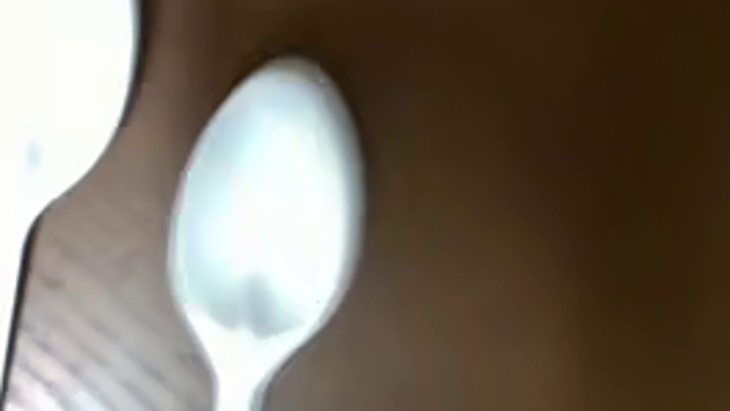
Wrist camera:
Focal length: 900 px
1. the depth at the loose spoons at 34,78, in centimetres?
Looks like 18.2 centimetres.
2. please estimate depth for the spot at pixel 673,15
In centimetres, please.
Approximately 20.2 centimetres.
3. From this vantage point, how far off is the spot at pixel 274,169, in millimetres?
191 millimetres or so.
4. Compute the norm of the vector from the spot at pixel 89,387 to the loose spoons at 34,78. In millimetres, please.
About 69 millimetres apart.
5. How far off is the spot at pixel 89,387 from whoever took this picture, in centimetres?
It's about 19.4 centimetres away.
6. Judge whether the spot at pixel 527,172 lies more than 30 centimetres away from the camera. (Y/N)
N
